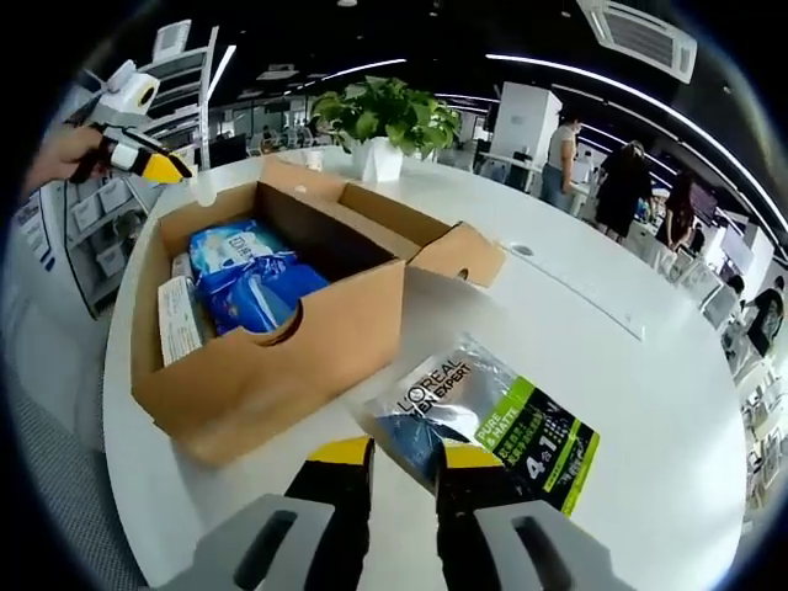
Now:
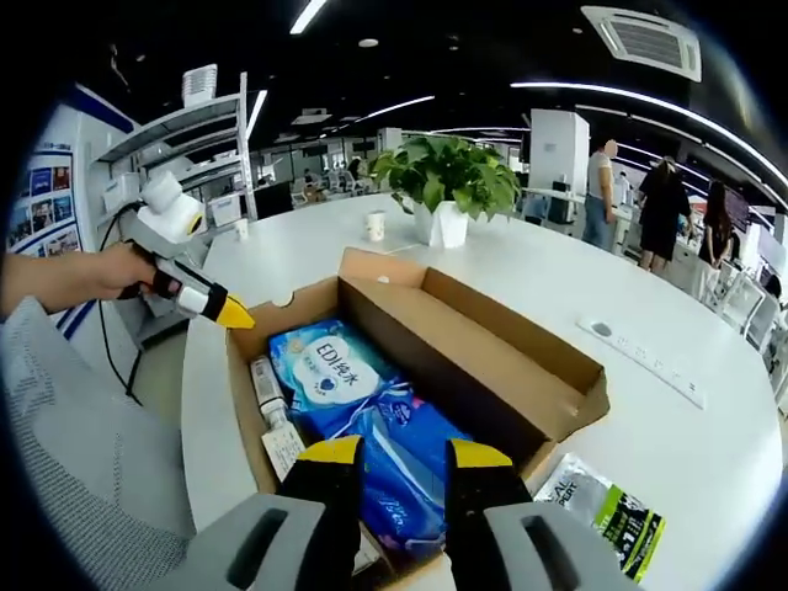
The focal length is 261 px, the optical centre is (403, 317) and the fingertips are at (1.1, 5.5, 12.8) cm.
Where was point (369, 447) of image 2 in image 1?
[239, 289]
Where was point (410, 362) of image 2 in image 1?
[306, 243]
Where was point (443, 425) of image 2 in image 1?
[312, 274]
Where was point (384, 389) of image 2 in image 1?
[271, 256]
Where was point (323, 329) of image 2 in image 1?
[239, 229]
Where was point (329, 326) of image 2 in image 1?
[245, 227]
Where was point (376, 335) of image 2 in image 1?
[282, 228]
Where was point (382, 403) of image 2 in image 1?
[262, 259]
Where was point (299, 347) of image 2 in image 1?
[215, 242]
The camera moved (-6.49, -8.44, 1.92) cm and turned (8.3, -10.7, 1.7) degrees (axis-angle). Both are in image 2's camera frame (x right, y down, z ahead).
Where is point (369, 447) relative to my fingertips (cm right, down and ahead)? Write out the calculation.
In image 1: (239, 289)
Lens distortion: too large to triangulate
Depth by eye ≈ 17.3 cm
Right of the camera ≈ -2.5 cm
Down from the camera ≈ 9.5 cm
From the fingertips = (right, down, depth) - fingertips = (-2.5, 9.5, 17.3) - (1.1, 5.5, 12.8) = (-3.6, 4.0, 4.5) cm
If I closed now, would that point be between the fingertips? no
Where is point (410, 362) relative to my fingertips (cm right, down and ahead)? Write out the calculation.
In image 1: (306, 243)
Lens distortion: too large to triangulate
Depth by eye ≈ 23.3 cm
Right of the camera = (x - centre x) * depth / focal length = (410 - 403) * 23.3 / 261 = 0.6 cm
Down from the camera = (y - centre y) * depth / focal length = (362 - 317) * 23.3 / 261 = 4.0 cm
From the fingertips = (right, down, depth) - fingertips = (0.6, 4.0, 23.3) - (1.1, 5.5, 12.8) = (-0.5, -1.5, 10.5) cm
If I closed now, would that point be between the fingertips? no
